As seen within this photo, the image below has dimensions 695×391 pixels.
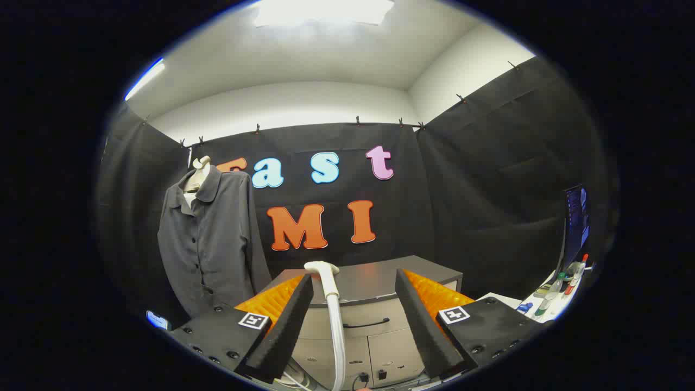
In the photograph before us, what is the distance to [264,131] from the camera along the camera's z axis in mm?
1217

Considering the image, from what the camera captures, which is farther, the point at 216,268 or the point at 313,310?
the point at 216,268

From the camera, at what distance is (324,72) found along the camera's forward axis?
6.020ft

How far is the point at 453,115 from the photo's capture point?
3.398 ft

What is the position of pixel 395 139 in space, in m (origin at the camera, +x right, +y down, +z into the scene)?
(0.361, -0.614, 1.388)

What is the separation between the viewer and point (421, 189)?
1.320 meters

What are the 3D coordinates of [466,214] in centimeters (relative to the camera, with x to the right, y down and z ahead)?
(77.2, 9.0, 102.9)

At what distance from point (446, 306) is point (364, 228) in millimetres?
1140

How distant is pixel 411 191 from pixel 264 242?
3.715ft

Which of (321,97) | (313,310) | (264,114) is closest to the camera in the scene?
(313,310)

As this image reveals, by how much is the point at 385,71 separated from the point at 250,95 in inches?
77.77

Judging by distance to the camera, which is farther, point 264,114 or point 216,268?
point 264,114

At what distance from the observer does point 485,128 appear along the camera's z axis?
0.786 meters

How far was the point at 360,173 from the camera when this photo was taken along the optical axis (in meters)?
1.266

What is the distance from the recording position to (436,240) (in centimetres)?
127.5

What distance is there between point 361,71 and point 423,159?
1.858 meters

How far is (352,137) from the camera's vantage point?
1322 millimetres
